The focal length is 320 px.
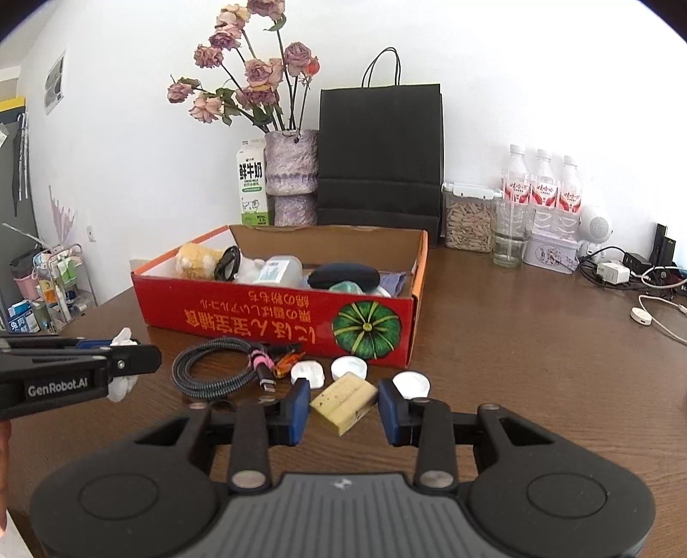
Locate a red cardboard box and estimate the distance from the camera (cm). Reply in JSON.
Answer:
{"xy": [275, 313], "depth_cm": 28.8}

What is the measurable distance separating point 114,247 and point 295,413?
1.56 metres

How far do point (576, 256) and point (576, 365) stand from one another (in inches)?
16.50

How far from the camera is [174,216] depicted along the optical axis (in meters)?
0.98

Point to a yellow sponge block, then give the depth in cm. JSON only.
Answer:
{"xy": [344, 401], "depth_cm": 14.0}

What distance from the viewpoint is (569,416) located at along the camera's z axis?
0.691ft

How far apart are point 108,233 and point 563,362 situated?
1.67m

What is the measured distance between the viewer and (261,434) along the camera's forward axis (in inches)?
2.87

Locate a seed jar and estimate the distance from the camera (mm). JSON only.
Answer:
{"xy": [468, 219], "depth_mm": 571}

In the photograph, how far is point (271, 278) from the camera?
302mm

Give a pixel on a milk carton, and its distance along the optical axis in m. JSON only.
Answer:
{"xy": [252, 185], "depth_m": 0.716}

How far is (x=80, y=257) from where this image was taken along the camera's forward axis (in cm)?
131.2

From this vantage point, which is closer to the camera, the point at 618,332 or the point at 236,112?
the point at 618,332

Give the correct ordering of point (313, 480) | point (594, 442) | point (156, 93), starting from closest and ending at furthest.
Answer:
point (313, 480) → point (594, 442) → point (156, 93)

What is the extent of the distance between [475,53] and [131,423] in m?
0.85

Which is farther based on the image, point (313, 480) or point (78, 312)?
point (78, 312)

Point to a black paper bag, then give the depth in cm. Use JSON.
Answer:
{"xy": [380, 159], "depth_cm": 57.9}

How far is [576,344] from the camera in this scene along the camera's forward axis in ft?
0.99

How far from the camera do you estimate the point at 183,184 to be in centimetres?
90.6

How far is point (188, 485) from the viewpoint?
4.9cm

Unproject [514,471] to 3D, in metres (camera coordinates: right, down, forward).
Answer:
(0.035, 0.033, 0.053)

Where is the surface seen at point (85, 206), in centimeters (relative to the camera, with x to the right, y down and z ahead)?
(-133.0, -53.3, 116.6)

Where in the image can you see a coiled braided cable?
(215, 369)
